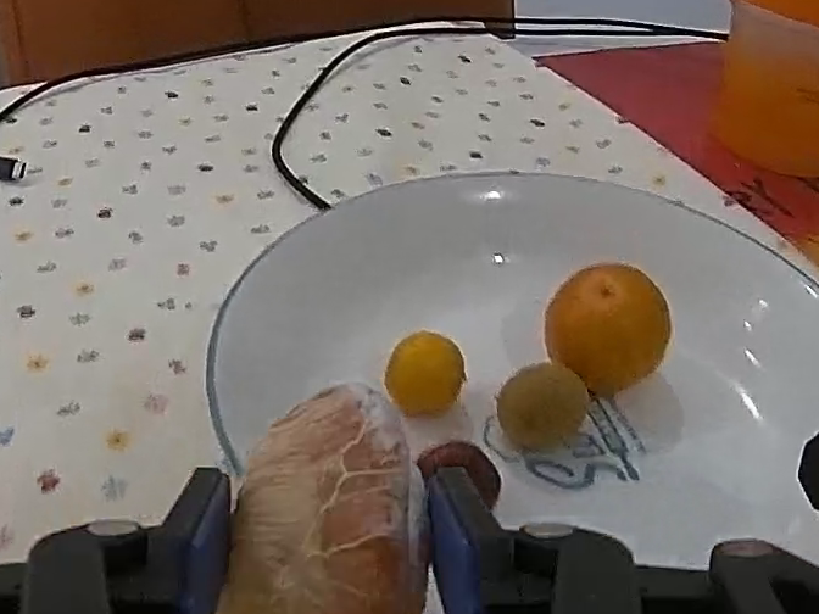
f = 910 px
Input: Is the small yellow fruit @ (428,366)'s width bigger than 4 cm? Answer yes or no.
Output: no
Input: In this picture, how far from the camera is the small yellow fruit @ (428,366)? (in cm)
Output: 27.2 cm
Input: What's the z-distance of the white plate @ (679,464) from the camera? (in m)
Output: 0.263 m
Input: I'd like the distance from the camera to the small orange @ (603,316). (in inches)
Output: 10.7 in
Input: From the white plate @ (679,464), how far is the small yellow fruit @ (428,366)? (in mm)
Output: 85 mm
